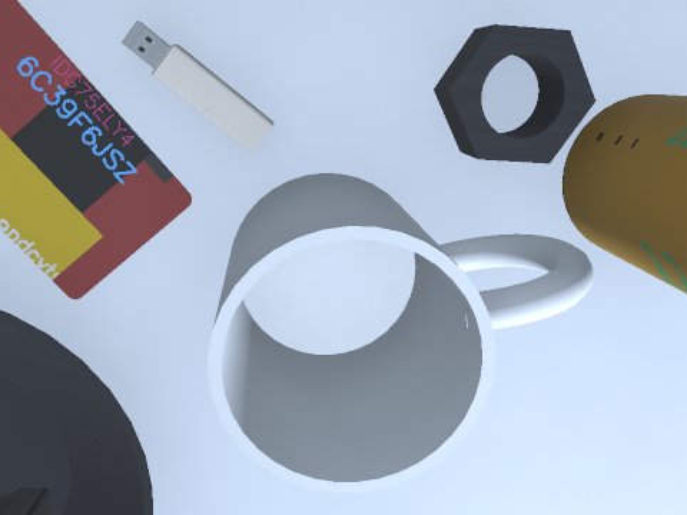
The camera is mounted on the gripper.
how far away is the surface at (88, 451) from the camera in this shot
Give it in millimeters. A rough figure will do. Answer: About 231 millimetres from the camera.
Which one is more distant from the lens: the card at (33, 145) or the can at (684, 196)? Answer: The card.
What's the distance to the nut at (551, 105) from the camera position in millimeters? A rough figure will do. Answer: About 212 millimetres from the camera.
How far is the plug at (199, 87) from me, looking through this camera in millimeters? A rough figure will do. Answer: 201 millimetres from the camera.
